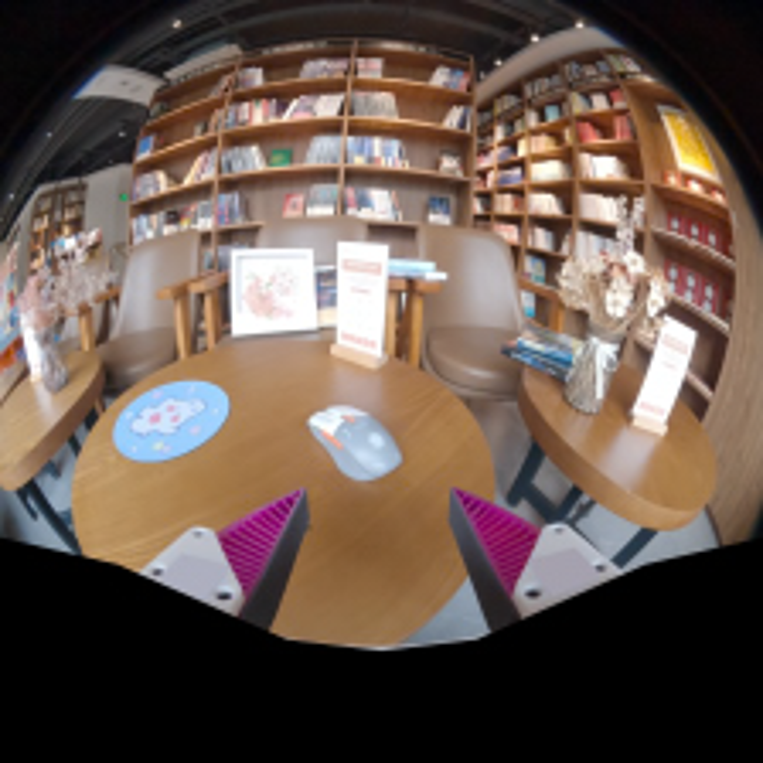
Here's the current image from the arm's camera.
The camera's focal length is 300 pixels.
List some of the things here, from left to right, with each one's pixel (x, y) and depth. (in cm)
- brown leather chair: [151, 311]; 95.3 cm
- round blue mouse pad: [172, 420]; 34.5 cm
- white framed picture: [270, 291]; 89.8 cm
- book: [281, 158]; 156.7 cm
- book: [291, 206]; 180.8 cm
- brown leather chair: [321, 233]; 103.2 cm
- gray computer mouse: [359, 447]; 30.3 cm
- white sign stand: [362, 270]; 47.7 cm
- book: [437, 212]; 183.7 cm
- brown leather chair: [468, 321]; 113.9 cm
- glass vase: [587, 383]; 42.0 cm

